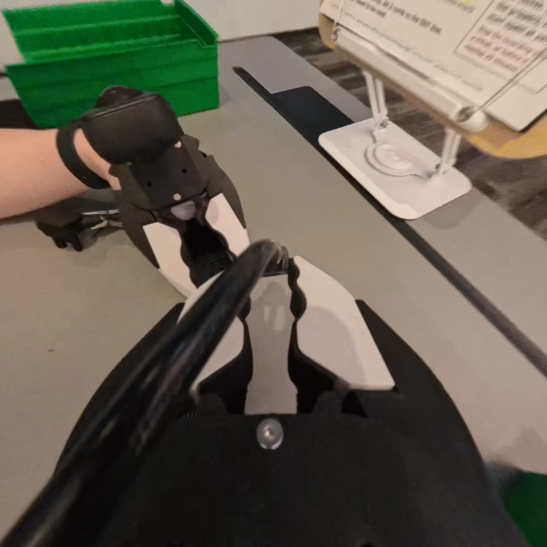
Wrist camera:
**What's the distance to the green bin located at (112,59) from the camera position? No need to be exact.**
About 32 cm from the camera.

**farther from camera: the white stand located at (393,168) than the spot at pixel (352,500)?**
yes

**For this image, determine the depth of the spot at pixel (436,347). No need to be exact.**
It's roughly 25 cm from the lens.

